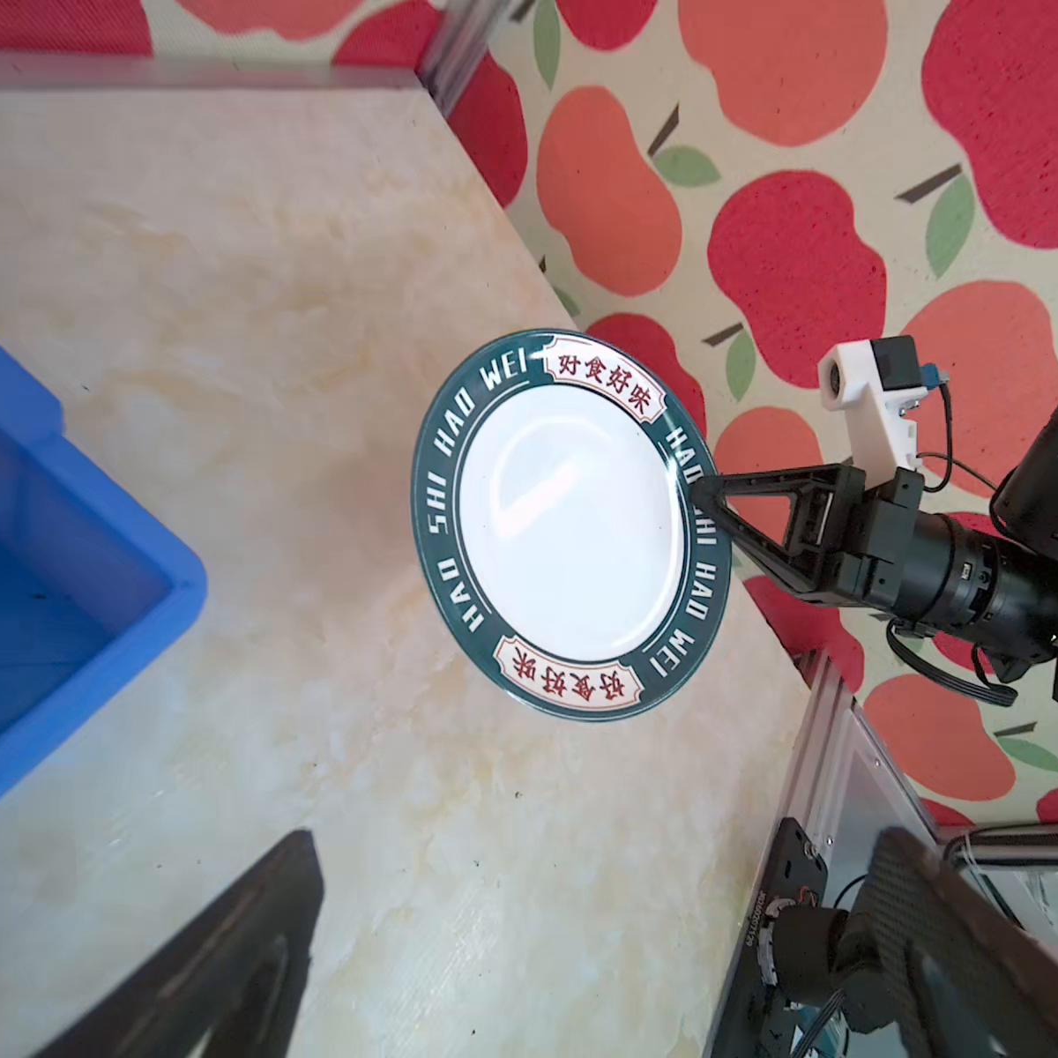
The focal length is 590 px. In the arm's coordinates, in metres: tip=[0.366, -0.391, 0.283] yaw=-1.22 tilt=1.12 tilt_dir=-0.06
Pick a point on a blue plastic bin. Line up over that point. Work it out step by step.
Blue plastic bin: at (67, 585)
Where the gripper would land: (223, 872)
Gap right in the picture ~ -0.092 m
Gap up in the picture ~ 0.104 m
Picture right, in the arm's axes = (cos(yaw), sin(yaw)) = (cos(-1.22), sin(-1.22)) = (0.344, -0.939)
Picture up, in the arm's axes = (-sin(yaw), cos(yaw)) = (0.939, 0.344)
Move = gap right * picture right + gap up * picture up = -0.092 * (0.344, -0.939) + 0.104 * (0.939, 0.344) = (0.066, 0.122) m
New position = tip + move = (0.366, -0.391) + (0.066, 0.122) = (0.432, -0.269) m
Length of the move = sqrt(0.066**2 + 0.122**2) = 0.139 m
Already lined up (within 0.02 m)? 0.139 >= 0.02, so no
